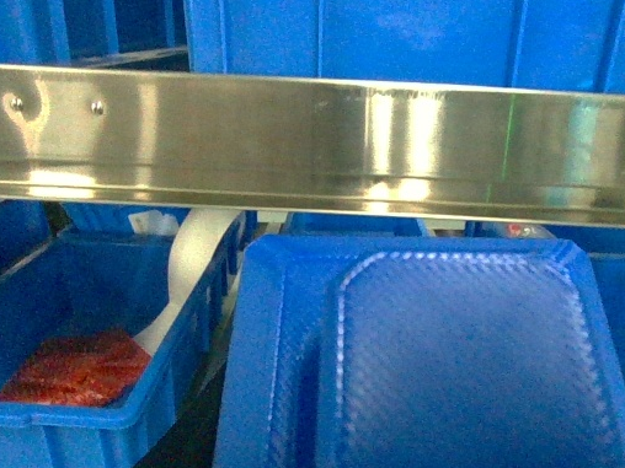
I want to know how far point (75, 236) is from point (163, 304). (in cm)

about 22.4 cm

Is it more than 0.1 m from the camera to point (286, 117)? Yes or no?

yes

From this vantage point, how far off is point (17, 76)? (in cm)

about 33.5 cm

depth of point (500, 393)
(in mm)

about 60 mm

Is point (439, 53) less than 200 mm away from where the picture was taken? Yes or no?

no

